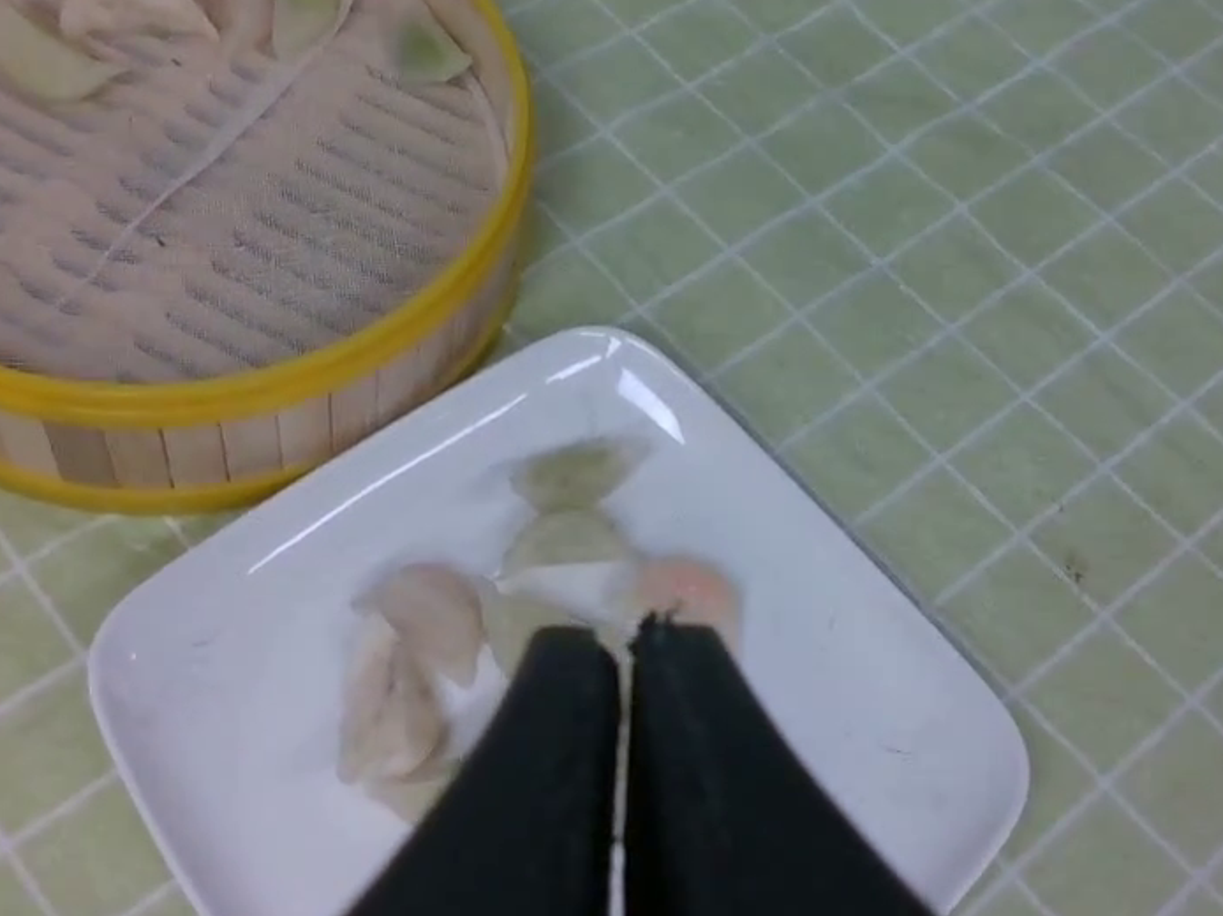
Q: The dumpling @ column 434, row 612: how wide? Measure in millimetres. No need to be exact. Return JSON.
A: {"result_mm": 39}
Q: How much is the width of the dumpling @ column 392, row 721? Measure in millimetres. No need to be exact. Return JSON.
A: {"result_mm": 28}
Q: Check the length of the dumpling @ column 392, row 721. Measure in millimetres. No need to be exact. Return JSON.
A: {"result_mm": 49}
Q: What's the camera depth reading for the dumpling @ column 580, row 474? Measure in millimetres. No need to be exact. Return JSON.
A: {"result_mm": 559}
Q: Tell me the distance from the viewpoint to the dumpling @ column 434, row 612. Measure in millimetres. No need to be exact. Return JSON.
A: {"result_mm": 525}
